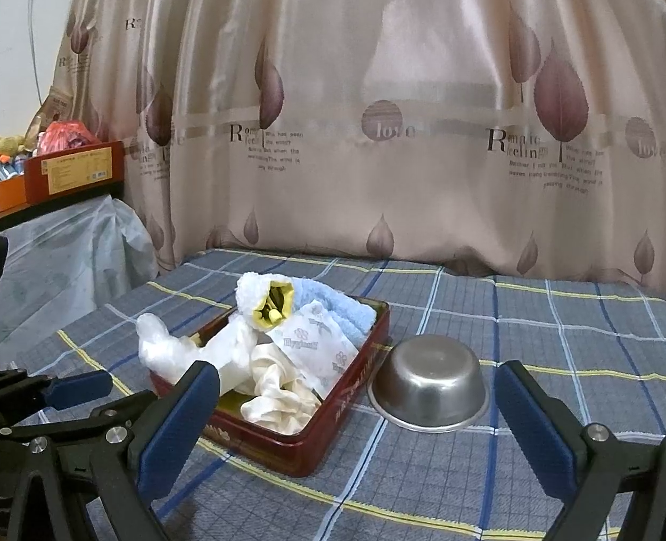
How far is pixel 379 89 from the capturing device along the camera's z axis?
1.720 feet

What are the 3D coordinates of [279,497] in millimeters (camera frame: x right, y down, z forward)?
(-42, 167, 198)

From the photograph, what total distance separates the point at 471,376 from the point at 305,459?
16.6 centimetres

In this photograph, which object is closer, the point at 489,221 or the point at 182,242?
the point at 489,221

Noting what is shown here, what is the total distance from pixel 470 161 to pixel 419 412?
43.1 cm

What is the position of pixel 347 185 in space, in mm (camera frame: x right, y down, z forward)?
(26, -160, 605)

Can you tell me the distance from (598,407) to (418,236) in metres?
0.42

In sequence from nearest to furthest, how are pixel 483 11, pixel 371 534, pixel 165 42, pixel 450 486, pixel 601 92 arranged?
1. pixel 371 534
2. pixel 450 486
3. pixel 601 92
4. pixel 483 11
5. pixel 165 42

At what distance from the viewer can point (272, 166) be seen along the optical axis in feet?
2.08

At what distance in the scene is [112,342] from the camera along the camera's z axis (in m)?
0.39

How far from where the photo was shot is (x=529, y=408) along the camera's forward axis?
0.08 meters

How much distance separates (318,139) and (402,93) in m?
0.18

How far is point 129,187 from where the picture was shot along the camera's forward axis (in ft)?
2.92

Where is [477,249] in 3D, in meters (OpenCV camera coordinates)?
(0.255, -0.036, 0.542)

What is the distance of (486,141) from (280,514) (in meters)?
0.58

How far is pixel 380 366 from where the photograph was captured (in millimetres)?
320

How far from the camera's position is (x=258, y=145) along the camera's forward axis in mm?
638

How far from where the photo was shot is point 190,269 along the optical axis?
64.7 cm

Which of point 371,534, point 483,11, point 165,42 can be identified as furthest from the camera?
point 165,42

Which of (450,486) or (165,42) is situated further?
(165,42)

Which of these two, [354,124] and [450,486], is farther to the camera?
[354,124]

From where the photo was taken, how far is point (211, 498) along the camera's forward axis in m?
0.19

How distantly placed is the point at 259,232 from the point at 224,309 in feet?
0.87
